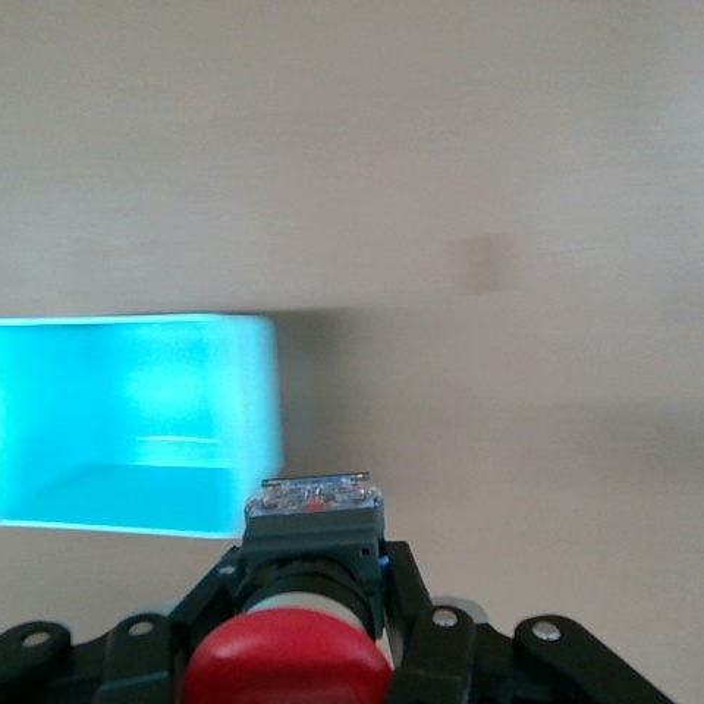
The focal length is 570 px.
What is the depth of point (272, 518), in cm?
14.4
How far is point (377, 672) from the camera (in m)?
0.101
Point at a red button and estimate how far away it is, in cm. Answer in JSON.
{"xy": [292, 663], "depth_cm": 10.0}
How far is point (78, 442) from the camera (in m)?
0.340
